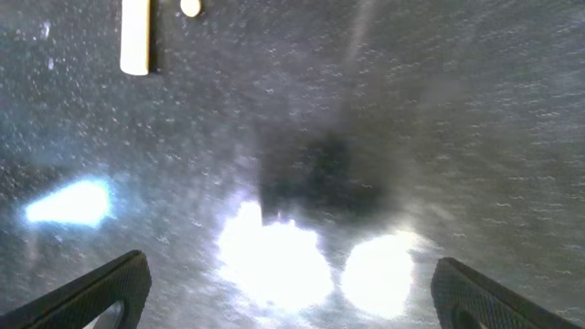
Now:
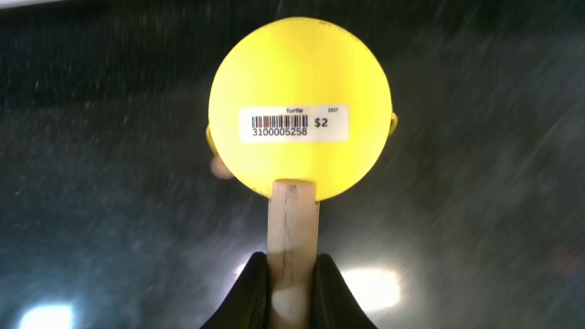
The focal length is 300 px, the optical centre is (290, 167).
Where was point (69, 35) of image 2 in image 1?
out of view
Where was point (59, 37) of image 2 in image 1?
out of view
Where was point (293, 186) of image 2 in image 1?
moved
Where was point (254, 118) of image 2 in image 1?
out of view
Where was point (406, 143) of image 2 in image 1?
out of view
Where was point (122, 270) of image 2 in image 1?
[271, 136]
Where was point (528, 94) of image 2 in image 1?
out of view
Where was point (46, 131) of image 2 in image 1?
out of view
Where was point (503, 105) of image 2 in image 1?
out of view
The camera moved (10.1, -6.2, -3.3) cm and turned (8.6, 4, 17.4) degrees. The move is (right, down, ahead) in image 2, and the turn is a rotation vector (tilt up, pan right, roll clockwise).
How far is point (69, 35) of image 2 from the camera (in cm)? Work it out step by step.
Same point in image 1: out of view, so can't triangulate
Depth ~ 23.1 cm
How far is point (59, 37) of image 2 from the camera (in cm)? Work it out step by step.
Same point in image 1: out of view, so can't triangulate
Depth ~ 23.1 cm
